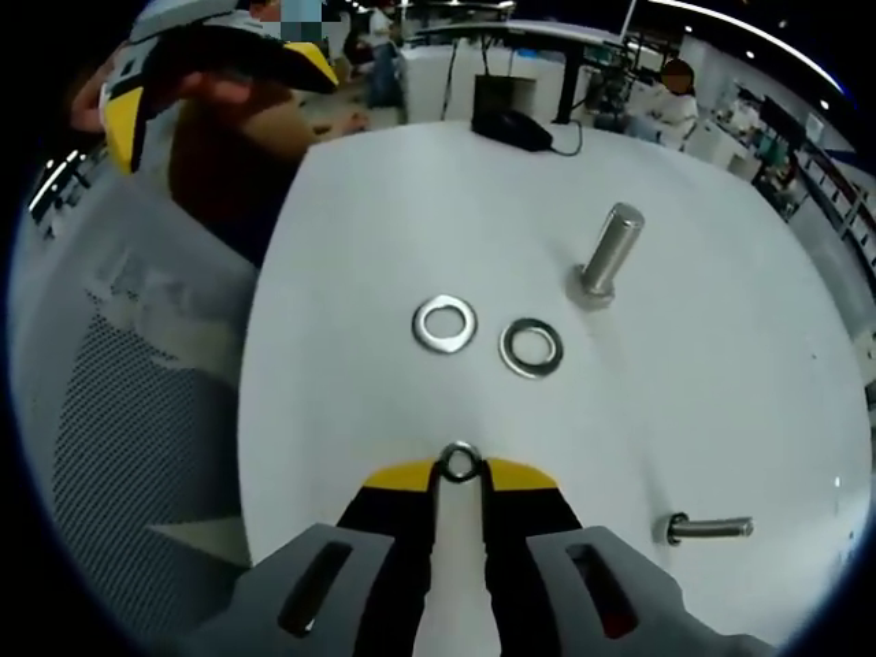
Prompt: Please work out how wide the small washer near [530, 370] is. Use a full sentence.
Response: The physical width of the small washer near [530, 370] comes out to 3.5 cm.

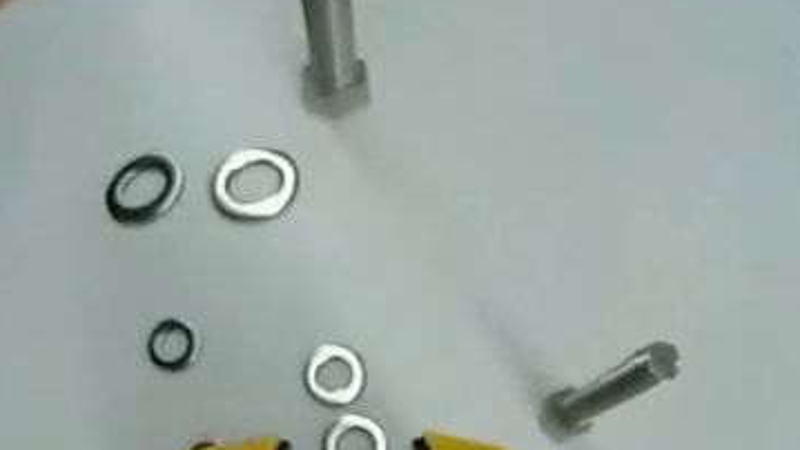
Prompt: Please work out how wide the small silver washer near [261, 210] is. Use a full sentence.
Response: The physical width of the small silver washer near [261, 210] comes out to 3.5 cm.

